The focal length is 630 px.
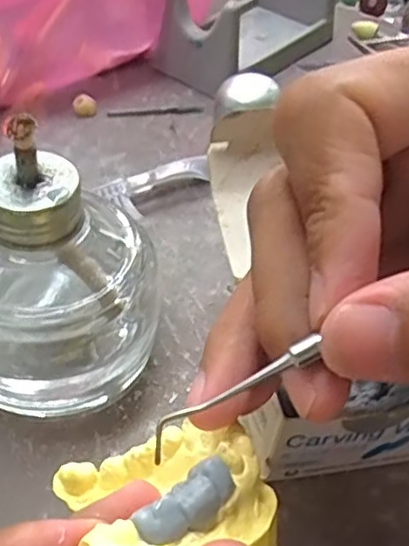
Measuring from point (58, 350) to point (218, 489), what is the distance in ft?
0.263

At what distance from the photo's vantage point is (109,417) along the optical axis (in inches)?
8.11

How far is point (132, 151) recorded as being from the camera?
1.042 feet

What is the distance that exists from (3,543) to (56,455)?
79mm

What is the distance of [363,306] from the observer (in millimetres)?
120

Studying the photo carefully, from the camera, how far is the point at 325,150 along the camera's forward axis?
0.424 ft

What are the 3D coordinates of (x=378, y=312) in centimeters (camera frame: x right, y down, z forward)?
(3.1, 0.8, 11.9)

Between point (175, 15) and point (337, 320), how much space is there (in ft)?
0.894

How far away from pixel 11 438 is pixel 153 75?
23.7 centimetres

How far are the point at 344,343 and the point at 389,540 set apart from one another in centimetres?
9.7

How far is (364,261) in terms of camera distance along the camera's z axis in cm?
12.6

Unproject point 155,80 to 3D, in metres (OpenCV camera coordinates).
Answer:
(-0.028, -0.099, 0.367)

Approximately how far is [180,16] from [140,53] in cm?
3.4

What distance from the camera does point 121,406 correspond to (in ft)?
0.687

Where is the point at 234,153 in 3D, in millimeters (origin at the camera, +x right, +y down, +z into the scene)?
(9, -38, 231)

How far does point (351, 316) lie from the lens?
0.394ft

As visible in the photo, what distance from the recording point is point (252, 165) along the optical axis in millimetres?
230

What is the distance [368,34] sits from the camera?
15.81 inches
